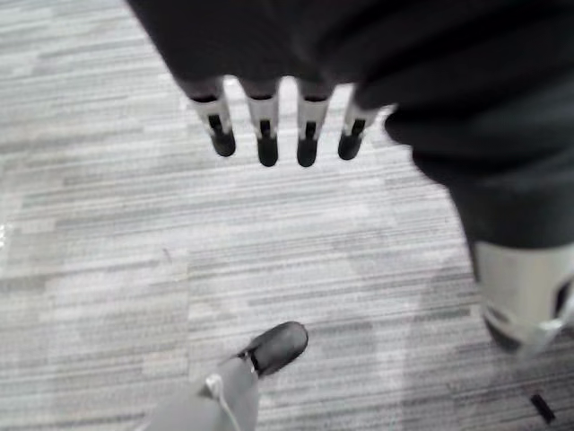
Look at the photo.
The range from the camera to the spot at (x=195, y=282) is 0.54 meters.
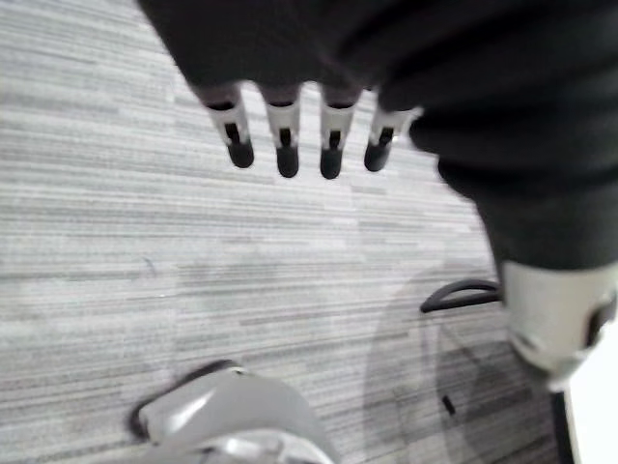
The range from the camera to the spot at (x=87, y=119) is 0.52 meters.
